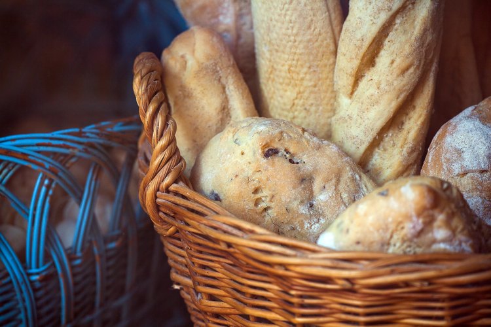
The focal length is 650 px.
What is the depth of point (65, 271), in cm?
65.5
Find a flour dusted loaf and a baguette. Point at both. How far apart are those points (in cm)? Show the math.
Flour dusted loaf: pixel (279, 176), depth ≈ 58.0 cm
Baguette: pixel (202, 89), depth ≈ 67.8 cm
Offset across the image ≈ 11.7 cm
Depth offset = 67.8 - 58.0 = 9.8 cm
Total distance = sqrt(offset across the image^2 + depth offset^2) = sqrt(11.7^2 + 9.8^2) = 15.3 cm
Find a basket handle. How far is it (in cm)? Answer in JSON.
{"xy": [156, 137], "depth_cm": 56.8}
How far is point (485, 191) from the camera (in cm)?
57.3
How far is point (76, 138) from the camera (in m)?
0.656
